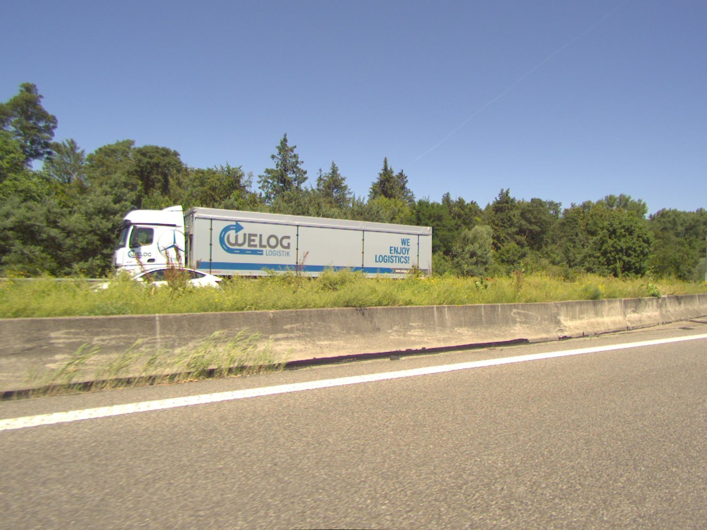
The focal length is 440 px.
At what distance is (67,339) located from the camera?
5.19m

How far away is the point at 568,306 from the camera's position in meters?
10.9

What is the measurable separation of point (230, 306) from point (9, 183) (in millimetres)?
42034

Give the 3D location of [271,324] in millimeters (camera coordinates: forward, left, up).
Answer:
(6607, 1262, -877)

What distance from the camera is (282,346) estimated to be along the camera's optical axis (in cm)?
634

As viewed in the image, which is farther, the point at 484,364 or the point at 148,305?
the point at 484,364

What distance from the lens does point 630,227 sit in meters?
59.3

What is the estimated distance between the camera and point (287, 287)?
8.87 meters

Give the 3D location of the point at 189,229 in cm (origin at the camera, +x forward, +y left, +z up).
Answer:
(1840, 702, 148)

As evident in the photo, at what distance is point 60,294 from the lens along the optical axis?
6116 mm

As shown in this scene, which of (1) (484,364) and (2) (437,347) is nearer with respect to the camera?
(1) (484,364)

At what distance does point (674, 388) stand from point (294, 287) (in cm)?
590

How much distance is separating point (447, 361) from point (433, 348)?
3.79 ft

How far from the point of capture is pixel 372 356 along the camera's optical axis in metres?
6.98

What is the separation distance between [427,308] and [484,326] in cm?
154

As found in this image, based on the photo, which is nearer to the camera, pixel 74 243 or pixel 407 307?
pixel 407 307

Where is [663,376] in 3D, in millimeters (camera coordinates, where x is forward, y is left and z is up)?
(6378, -4440, -1533)

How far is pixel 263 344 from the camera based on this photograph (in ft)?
20.3

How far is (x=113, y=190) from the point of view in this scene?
1439 inches

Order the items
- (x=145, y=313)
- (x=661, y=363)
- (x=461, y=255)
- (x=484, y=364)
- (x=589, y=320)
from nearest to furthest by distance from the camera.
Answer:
(x=145, y=313) → (x=484, y=364) → (x=661, y=363) → (x=589, y=320) → (x=461, y=255)

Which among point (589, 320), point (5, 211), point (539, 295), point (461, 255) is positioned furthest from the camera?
point (461, 255)

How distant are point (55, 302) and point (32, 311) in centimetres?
50

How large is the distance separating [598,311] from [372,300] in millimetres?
7480
